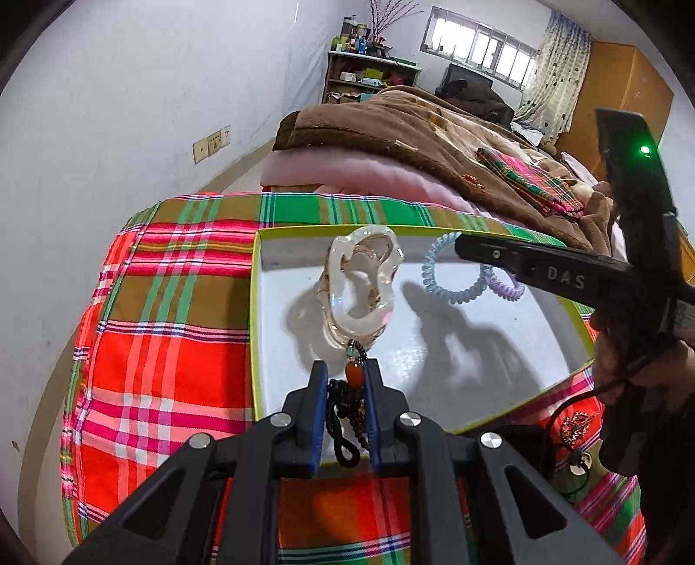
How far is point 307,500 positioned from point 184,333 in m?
0.12

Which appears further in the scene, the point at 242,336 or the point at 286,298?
the point at 286,298

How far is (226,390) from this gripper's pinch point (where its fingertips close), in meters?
0.07

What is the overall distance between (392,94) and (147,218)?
3.400 ft

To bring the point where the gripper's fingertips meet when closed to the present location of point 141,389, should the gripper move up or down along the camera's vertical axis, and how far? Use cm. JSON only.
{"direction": "down", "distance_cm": 2.0}

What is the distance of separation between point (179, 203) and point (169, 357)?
17.5 cm

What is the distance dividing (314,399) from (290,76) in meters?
1.78

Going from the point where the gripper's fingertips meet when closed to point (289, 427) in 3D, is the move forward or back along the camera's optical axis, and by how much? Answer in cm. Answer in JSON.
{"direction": "back", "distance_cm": 5.7}

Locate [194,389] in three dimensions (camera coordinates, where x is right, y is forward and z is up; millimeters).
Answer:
(-86, 131, -52)

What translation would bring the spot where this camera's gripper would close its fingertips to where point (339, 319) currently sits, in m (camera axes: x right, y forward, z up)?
(-0.002, 0.011, 0.024)

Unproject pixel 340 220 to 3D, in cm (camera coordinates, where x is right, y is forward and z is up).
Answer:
(-0.3, 24.4, 7.4)

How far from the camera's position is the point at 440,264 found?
0.751 feet

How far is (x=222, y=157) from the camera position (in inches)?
39.35

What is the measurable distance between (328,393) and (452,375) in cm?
9.4

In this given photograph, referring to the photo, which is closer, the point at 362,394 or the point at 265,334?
the point at 362,394

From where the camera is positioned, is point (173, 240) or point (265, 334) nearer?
point (265, 334)

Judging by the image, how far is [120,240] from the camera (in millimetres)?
187

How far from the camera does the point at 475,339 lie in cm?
18.5

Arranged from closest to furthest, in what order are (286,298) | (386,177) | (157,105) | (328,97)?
1. (286,298)
2. (386,177)
3. (157,105)
4. (328,97)

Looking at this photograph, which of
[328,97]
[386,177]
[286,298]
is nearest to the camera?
[286,298]

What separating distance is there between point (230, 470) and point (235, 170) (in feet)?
4.46

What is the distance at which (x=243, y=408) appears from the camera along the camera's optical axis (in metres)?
0.13

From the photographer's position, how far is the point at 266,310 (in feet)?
0.57

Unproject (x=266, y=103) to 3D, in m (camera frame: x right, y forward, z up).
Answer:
(-0.412, 1.119, 1.055)

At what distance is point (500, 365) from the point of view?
6.86 inches

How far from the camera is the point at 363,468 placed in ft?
0.41

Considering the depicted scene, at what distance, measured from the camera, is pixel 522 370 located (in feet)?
0.57
